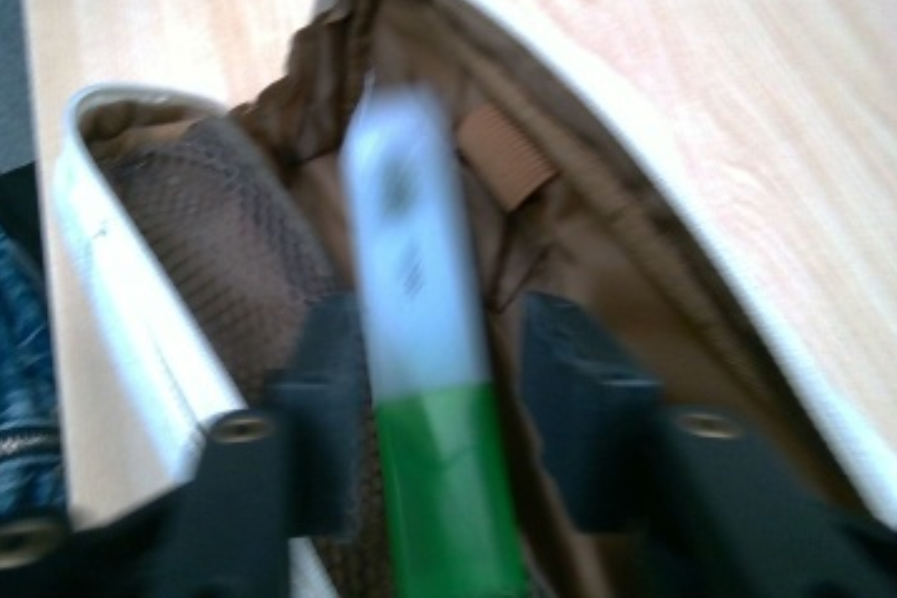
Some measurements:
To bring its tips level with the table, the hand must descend 8.9 centimetres.
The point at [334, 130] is 2.4 centimetres above the table.
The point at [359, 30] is 6.6 centimetres above the table.
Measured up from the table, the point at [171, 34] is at 0.0 centimetres.
